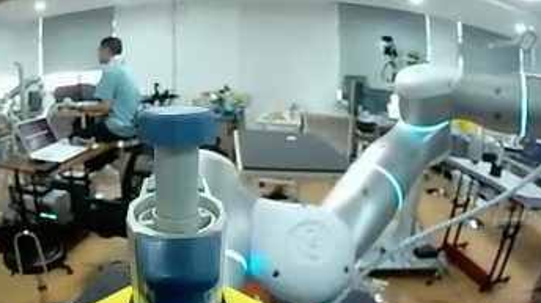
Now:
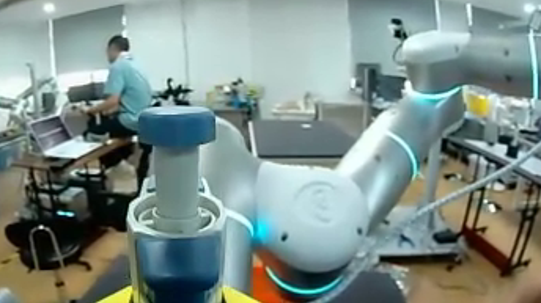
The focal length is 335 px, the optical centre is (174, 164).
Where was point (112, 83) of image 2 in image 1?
[104, 86]
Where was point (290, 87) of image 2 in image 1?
[276, 96]
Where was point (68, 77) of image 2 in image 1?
[55, 77]
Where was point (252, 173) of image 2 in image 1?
[247, 207]
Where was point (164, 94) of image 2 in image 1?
[150, 99]
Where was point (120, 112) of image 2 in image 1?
[107, 116]
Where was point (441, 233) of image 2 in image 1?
[421, 248]
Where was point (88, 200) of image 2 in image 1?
[72, 203]
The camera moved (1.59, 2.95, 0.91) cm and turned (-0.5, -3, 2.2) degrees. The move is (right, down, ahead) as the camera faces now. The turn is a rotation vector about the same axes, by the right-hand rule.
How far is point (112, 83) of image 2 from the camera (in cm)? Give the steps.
Same point in image 1: (104, 86)
Lens distortion: small
Without the rotation = (104, 86) rotated by (0.5, 3, -2.2) degrees = (119, 86)
Parallax in x = 119 - 112 = 7 px, too small to triangulate
Estimated depth: about 255.9 cm
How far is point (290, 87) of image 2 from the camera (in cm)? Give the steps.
Same point in image 1: (276, 96)
Lens distortion: too large to triangulate
Estimated depth: about 479.1 cm
